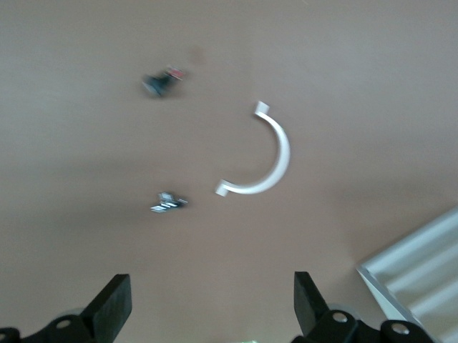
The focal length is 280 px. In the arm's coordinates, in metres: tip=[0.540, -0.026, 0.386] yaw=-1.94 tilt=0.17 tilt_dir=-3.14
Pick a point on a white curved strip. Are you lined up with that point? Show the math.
White curved strip: at (275, 174)
Where the gripper would land: (213, 158)
Offset right in the picture ≈ 0.120 m
Offset up in the picture ≈ -0.033 m
Picture right, in the arm's axes = (cos(yaw), sin(yaw)) = (cos(-1.94), sin(-1.94)) = (-0.361, -0.933)
Picture up, in the arm's axes = (-sin(yaw), cos(yaw)) = (0.933, -0.361)
Move = offset right × picture right + offset up × picture up = 0.120 × (-0.361, -0.933) + (-0.033) × (0.933, -0.361) = (-0.074, -0.100) m
Target = tip + move = (0.540, -0.026) + (-0.074, -0.100) = (0.466, -0.126) m
Length of the move = √((-0.074)² + (-0.100)²) = 0.124 m
Lined up (within 0.02 m)? 0.124 ≥ 0.02, so no
